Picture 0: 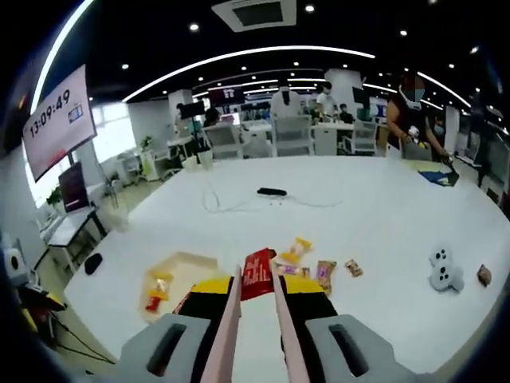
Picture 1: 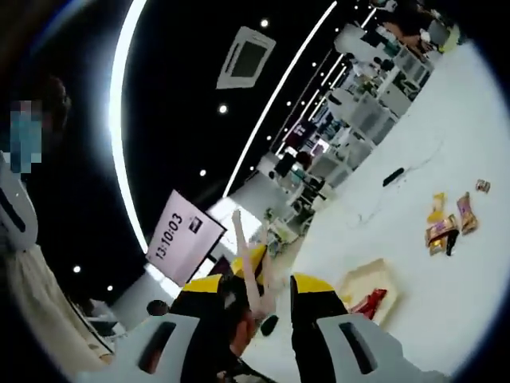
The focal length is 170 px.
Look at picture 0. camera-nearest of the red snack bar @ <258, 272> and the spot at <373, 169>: red snack bar @ <258, 272>
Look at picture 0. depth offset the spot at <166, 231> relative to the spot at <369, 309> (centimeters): 29.0
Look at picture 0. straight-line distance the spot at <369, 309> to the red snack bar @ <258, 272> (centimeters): 27.9
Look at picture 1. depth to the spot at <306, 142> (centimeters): 278.3
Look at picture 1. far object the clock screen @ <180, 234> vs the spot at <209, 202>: spot at <209, 202>
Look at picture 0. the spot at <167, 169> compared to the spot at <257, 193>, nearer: spot at <257, 193>
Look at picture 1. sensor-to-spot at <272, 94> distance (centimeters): 325.0
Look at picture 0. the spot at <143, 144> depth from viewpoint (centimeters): 326.4
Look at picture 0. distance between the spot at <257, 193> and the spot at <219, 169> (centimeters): 43.4
